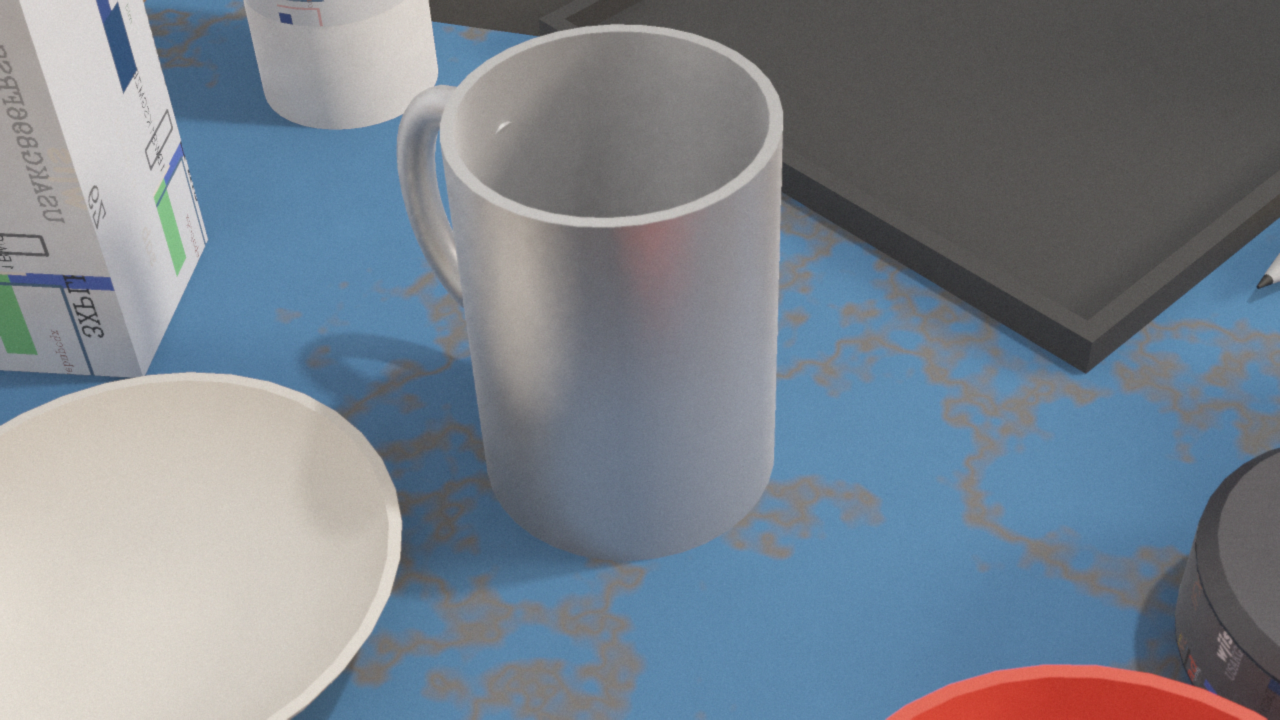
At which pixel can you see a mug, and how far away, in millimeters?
(611,309), 371 millimeters

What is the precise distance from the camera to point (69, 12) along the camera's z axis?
1.393 feet

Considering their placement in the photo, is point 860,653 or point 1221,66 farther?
point 1221,66

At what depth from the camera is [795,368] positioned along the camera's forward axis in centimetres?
47.8

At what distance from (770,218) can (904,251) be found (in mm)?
131

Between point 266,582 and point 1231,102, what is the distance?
0.344m

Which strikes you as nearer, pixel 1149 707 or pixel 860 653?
pixel 1149 707

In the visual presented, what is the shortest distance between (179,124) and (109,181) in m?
0.125

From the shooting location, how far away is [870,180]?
533mm

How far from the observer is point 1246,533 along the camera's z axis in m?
0.384

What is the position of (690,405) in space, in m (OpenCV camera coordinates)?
(0.012, 0.011, 0.397)

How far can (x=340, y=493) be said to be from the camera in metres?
0.429

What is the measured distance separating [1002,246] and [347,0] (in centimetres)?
21.7

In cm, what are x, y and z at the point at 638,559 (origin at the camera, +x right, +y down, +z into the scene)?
(0.0, 5.0, 42.9)

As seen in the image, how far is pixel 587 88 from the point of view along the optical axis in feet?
1.375

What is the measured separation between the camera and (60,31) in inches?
16.55

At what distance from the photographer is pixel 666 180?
437 millimetres

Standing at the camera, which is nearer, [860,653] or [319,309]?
[860,653]
